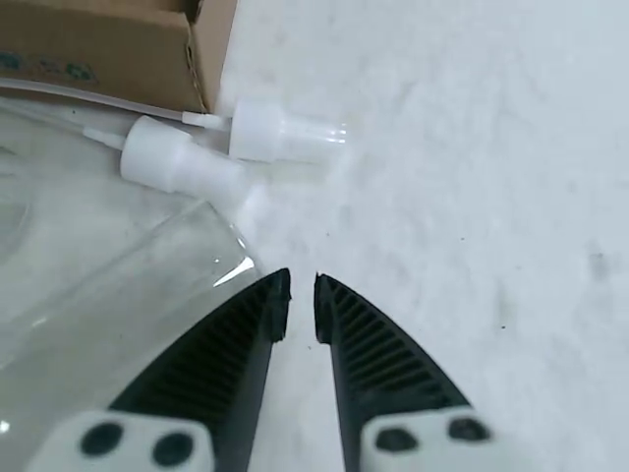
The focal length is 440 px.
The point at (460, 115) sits 192 mm from the camera.
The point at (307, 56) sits 191 mm from the camera.
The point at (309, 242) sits 165 mm from the camera.
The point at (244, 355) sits 102 mm from the camera.
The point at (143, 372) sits 91 mm from the camera.
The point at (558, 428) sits 155 mm from the camera.
